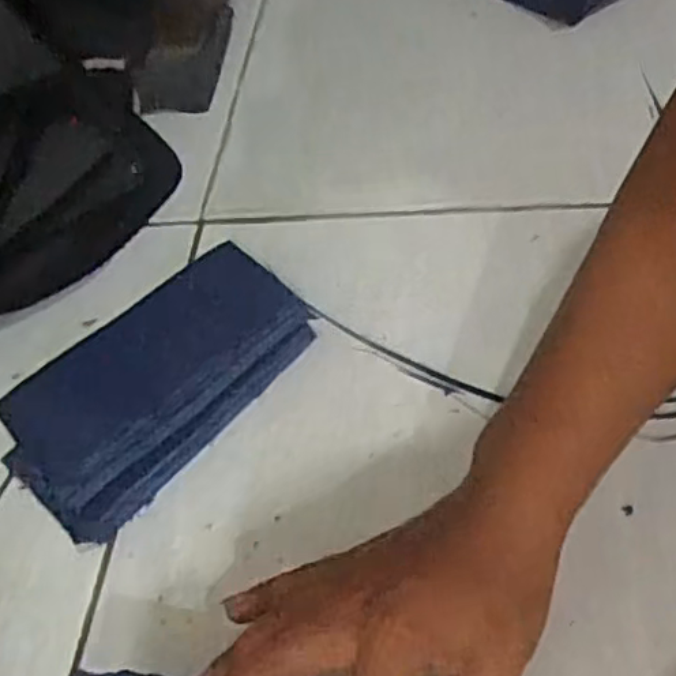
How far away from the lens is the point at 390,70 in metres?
0.711

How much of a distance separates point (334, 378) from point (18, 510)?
0.199m

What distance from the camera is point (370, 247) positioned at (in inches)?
22.68

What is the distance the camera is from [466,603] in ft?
1.112

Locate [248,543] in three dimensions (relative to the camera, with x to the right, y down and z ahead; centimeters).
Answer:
(-4.7, 11.3, 47.8)

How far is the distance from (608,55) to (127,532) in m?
0.543

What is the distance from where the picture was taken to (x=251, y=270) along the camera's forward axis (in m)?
0.524

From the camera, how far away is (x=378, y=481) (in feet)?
1.572

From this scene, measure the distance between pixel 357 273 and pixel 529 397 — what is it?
226 mm

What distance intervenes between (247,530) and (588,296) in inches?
9.61

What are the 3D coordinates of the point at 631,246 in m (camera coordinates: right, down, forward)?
(0.129, -0.040, 0.336)

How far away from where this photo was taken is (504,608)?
33.8 centimetres

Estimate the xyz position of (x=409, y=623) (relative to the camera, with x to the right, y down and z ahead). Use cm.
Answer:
(3.0, 11.4, 33.6)

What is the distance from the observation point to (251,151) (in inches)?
26.22

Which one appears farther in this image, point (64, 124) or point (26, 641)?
point (64, 124)

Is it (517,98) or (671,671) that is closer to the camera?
(671,671)

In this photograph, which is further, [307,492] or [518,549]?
[307,492]

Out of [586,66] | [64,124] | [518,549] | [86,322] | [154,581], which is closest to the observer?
[518,549]

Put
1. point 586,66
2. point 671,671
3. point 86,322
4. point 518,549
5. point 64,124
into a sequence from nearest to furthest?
point 518,549 < point 671,671 < point 64,124 < point 86,322 < point 586,66

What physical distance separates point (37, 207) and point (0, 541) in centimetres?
21.0

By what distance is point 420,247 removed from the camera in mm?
568

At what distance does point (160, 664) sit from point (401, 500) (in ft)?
0.483

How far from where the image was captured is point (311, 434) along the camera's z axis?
50.9 centimetres
